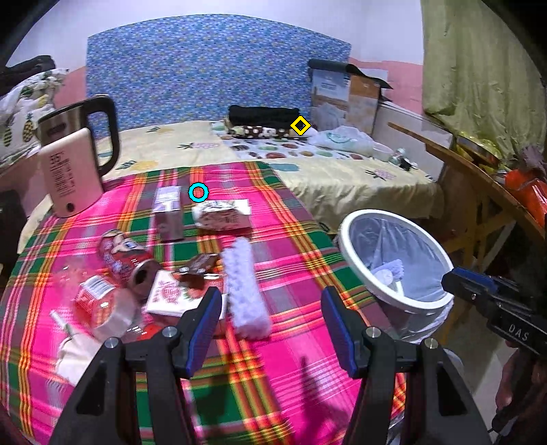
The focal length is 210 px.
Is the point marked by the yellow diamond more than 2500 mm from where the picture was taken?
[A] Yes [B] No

[B] No

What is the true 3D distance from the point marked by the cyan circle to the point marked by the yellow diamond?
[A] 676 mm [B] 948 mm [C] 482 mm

[B] 948 mm

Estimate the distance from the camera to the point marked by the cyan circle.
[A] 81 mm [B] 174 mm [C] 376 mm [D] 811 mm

[C] 376 mm

